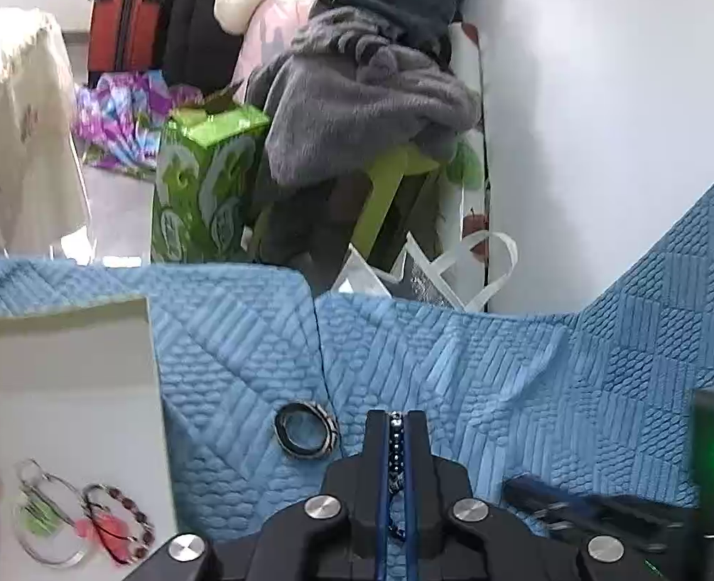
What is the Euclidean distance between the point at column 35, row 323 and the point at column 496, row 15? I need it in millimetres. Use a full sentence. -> The point at column 35, row 323 and the point at column 496, row 15 are 1023 mm apart.
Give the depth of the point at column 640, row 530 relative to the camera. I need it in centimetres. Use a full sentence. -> Measured from the camera, the point at column 640, row 530 is 18.0 cm away.
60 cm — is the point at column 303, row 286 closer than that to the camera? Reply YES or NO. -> YES
